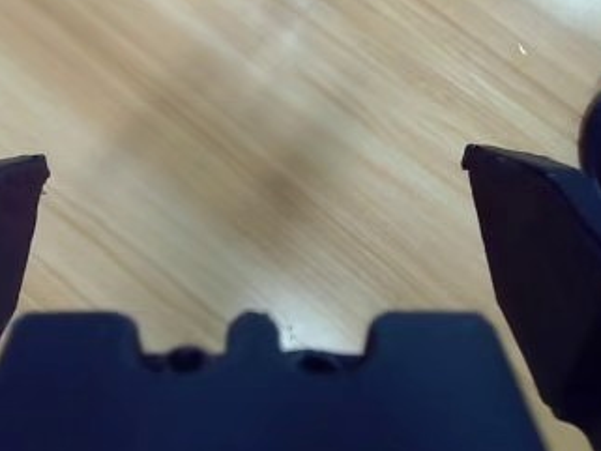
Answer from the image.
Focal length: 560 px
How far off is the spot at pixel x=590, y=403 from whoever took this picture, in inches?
Approximately 3.4in.
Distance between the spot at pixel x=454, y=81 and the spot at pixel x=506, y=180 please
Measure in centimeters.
It's about 24.7cm.
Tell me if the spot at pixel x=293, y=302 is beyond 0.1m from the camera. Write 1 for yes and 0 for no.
1
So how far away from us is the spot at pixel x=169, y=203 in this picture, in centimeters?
It's 30.5cm away.
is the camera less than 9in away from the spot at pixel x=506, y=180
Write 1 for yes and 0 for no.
1
